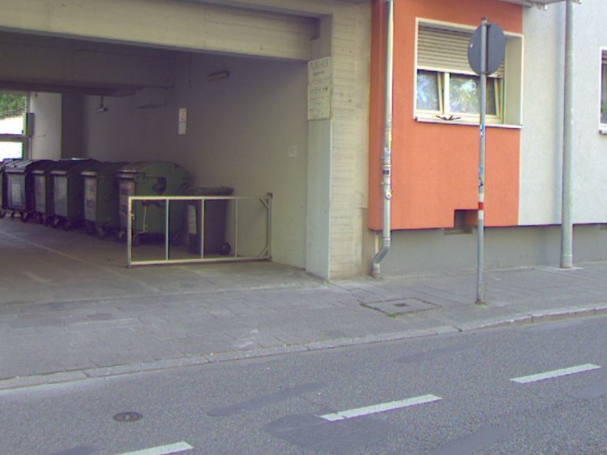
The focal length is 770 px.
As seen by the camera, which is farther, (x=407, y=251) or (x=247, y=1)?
(x=407, y=251)

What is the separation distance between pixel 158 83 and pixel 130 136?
1.78 metres

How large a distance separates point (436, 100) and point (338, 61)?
2.03 meters

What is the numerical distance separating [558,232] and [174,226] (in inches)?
248

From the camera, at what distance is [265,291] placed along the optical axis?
8921mm

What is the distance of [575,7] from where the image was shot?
1246cm

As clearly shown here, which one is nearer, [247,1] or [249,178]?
[247,1]

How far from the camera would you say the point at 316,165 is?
1027cm

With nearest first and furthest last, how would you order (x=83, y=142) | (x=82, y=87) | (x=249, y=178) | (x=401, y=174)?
(x=401, y=174), (x=249, y=178), (x=82, y=87), (x=83, y=142)

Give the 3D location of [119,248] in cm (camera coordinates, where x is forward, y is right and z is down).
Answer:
(1184, -288, 32)

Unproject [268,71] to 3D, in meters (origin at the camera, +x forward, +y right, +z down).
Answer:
(11.45, -0.54, -2.26)

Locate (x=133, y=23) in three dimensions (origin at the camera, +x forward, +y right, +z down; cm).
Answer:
(895, -205, -234)

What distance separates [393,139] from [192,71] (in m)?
4.75

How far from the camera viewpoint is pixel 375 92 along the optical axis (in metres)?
10.3

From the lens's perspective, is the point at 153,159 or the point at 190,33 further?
the point at 153,159

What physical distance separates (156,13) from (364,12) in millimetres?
2828

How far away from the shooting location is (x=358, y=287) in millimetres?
9474

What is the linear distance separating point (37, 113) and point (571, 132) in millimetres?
13587

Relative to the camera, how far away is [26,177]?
17579 mm

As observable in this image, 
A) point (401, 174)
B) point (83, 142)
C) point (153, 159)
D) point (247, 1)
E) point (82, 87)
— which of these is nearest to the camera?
point (247, 1)

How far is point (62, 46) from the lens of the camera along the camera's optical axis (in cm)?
1303

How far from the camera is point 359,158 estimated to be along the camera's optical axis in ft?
34.0

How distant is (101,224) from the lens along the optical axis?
1440cm
